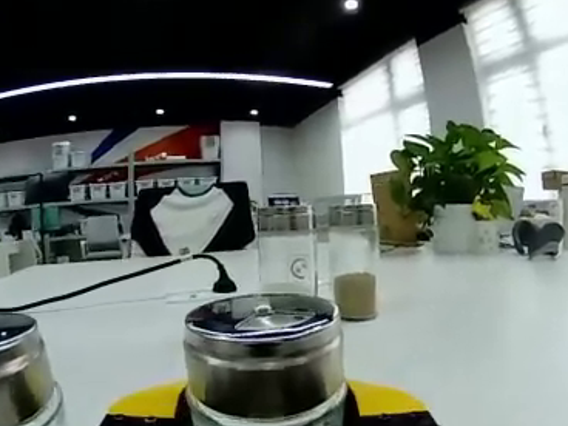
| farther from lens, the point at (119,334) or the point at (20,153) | the point at (20,153) |
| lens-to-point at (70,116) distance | 4.35 m |
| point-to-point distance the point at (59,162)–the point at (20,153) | 0.85 m |
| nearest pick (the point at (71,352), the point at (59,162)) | the point at (71,352) |
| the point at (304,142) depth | 5.46 m |
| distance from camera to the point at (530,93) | 1.77 m |
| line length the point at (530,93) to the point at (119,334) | 2.69 m |
